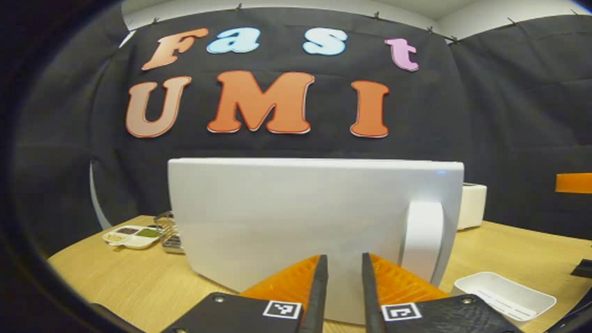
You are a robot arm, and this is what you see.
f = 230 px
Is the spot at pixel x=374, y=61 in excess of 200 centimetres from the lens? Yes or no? No
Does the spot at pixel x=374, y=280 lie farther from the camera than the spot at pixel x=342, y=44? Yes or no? No
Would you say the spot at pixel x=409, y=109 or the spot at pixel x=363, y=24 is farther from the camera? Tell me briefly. The spot at pixel x=363, y=24 is deeper.
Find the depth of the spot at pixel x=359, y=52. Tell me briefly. It's 82.3 centimetres away.
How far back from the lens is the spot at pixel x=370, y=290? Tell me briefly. Looks like 8.4 centimetres.
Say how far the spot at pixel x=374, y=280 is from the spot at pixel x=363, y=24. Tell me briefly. Around 120.4 centimetres, point to point.
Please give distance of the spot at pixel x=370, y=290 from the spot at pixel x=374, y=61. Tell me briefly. I get 95.3 centimetres.
